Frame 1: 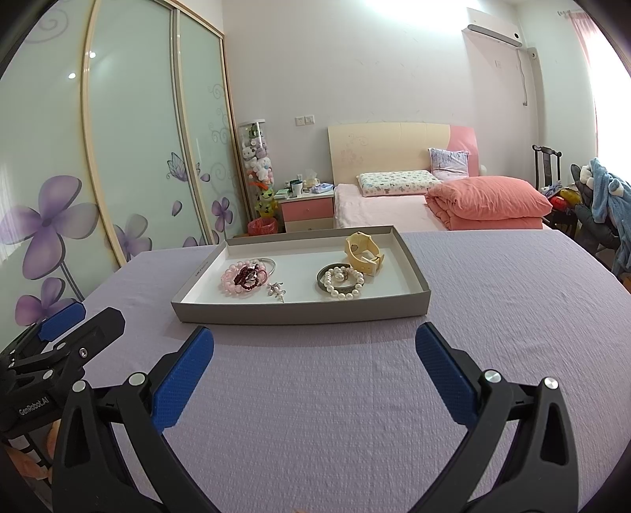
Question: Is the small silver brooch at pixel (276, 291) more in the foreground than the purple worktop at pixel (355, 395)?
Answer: Nope.

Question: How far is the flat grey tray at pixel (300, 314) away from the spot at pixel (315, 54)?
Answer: 238.7 cm.

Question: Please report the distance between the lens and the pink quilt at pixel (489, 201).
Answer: 96.5 cm.

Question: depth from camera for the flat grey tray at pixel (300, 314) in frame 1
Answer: 26.3 cm.

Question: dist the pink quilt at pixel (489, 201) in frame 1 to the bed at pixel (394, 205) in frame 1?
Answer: 67.1 cm.

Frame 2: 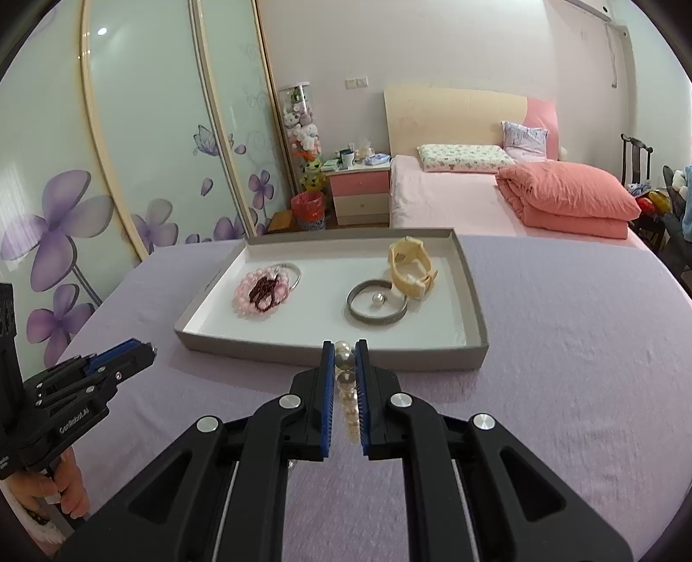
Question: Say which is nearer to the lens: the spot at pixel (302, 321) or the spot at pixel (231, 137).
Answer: The spot at pixel (302, 321).

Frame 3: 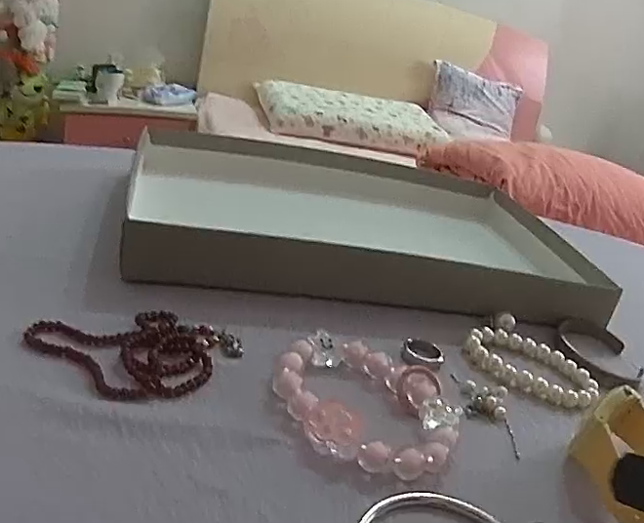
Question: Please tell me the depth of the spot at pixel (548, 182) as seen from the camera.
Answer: 138.4 cm.

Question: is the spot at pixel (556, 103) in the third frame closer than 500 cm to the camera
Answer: Yep.

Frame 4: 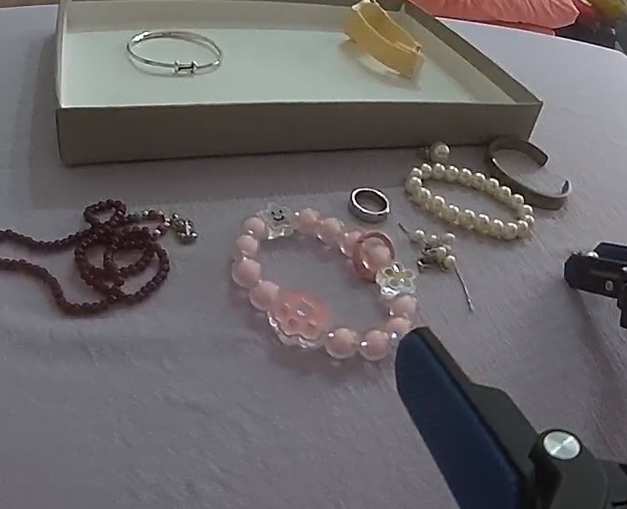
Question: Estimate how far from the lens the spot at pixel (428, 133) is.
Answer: 32.9 cm.

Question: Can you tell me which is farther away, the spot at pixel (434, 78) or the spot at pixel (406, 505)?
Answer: The spot at pixel (434, 78).

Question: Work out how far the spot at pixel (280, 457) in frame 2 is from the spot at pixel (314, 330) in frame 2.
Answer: 22.4 cm.

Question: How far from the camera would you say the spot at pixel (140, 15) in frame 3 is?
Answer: 208.4 cm.

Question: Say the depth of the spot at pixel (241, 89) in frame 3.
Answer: 224.3 cm.

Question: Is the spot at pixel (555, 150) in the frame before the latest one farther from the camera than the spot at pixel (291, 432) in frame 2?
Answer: Yep.

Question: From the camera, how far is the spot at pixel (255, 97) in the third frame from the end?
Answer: 155.0 cm.

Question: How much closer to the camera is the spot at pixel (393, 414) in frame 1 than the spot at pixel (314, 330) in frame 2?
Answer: 12.0 cm.

